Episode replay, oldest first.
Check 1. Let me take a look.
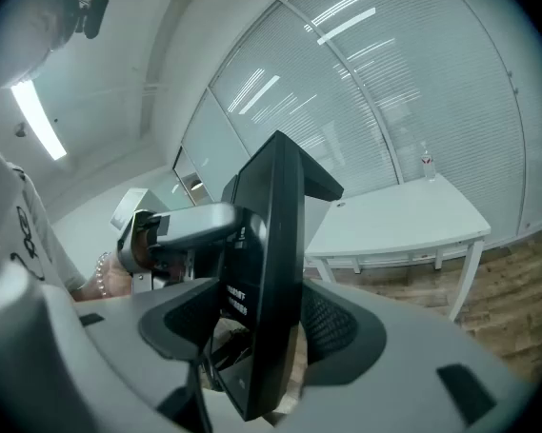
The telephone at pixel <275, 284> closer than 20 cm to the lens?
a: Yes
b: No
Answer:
a: Yes
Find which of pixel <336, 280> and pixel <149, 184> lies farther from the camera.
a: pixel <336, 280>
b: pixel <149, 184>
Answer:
b: pixel <149, 184>
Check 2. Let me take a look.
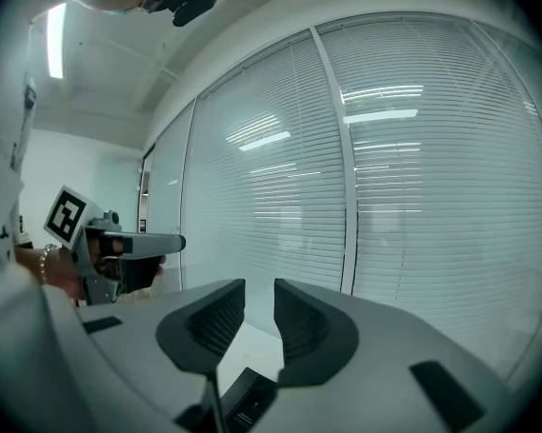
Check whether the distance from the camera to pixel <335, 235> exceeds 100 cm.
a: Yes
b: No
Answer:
b: No
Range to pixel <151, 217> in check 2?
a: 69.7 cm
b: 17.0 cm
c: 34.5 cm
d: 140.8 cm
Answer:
d: 140.8 cm
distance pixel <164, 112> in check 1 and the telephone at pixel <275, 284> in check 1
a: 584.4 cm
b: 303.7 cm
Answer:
b: 303.7 cm
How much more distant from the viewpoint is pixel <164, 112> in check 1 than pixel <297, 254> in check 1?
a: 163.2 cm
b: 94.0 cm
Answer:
a: 163.2 cm
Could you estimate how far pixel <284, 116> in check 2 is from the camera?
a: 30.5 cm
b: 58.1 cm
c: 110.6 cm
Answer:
b: 58.1 cm
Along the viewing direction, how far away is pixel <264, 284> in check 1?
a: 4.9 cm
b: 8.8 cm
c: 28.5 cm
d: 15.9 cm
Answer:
b: 8.8 cm
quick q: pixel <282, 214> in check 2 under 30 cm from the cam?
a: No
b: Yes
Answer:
a: No
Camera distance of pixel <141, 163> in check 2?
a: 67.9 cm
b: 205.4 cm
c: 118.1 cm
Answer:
b: 205.4 cm
